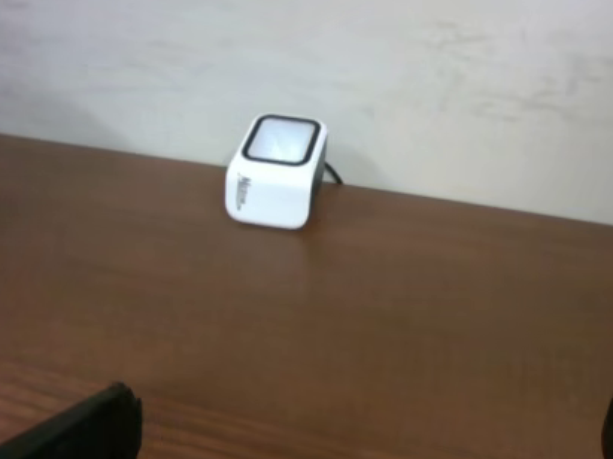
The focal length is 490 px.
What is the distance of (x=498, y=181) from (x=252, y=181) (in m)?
0.305

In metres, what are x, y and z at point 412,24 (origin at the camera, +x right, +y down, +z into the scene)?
(0.119, -0.230, 0.532)

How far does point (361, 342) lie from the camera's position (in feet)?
1.208

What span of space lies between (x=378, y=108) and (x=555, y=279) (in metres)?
0.287

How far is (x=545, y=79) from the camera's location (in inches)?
20.31

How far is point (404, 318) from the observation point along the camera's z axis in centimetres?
39.5

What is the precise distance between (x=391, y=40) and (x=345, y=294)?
30.6 cm

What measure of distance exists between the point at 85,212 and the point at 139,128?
190mm

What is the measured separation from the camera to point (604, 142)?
527mm

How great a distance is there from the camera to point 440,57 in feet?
1.769

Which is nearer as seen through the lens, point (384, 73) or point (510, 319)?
point (510, 319)

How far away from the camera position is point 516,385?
327 millimetres

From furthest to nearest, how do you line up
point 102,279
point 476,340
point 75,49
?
1. point 75,49
2. point 102,279
3. point 476,340

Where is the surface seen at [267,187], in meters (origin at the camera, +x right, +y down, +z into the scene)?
(-0.038, -0.043, 0.505)

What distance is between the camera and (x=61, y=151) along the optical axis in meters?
0.694

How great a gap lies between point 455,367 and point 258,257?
0.215 meters

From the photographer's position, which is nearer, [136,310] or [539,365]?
[539,365]

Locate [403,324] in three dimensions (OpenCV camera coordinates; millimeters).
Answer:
(79, 77, 387)

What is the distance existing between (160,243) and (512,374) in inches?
13.44

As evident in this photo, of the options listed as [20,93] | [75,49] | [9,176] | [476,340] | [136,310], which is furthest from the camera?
[20,93]

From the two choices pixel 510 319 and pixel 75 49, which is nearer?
pixel 510 319

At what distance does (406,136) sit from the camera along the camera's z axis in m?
0.591

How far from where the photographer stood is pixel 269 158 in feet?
1.713
